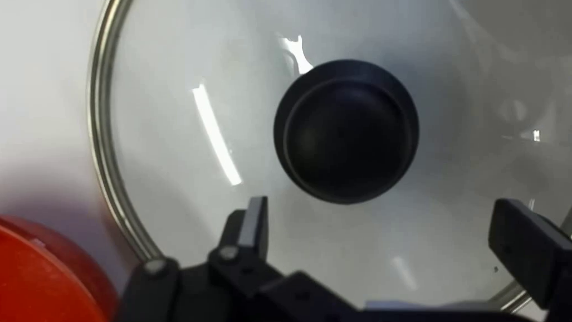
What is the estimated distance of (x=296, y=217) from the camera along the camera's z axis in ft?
0.707

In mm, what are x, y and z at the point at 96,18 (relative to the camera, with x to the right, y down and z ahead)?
(-93, -70, 205)

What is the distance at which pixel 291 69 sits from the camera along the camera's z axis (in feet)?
0.654

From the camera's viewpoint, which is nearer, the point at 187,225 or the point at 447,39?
the point at 447,39

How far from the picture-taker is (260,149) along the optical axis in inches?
8.25

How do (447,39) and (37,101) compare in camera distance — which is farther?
(37,101)

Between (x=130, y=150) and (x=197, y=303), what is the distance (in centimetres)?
12.7

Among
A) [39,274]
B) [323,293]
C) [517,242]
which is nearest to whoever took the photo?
[323,293]

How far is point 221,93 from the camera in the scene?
206 millimetres

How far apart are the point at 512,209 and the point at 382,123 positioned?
55 mm

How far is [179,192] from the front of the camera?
0.219 m

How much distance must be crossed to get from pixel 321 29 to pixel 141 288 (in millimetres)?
142

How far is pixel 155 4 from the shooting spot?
0.200 meters

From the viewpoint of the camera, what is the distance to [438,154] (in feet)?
0.658

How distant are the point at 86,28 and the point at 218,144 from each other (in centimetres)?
8.6

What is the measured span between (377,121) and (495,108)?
7.9 centimetres

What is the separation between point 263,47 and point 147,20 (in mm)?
58

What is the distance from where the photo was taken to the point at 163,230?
225mm

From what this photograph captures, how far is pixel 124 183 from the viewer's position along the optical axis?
0.726 ft

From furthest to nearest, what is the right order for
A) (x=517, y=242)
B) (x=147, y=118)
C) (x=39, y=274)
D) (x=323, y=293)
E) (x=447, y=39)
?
(x=39, y=274) > (x=147, y=118) > (x=447, y=39) > (x=517, y=242) > (x=323, y=293)

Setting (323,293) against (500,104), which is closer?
(323,293)

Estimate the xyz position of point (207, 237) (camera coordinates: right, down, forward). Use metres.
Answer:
(-0.043, 0.041, 0.223)

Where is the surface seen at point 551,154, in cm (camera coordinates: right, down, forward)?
(12.9, -0.3, 19.5)
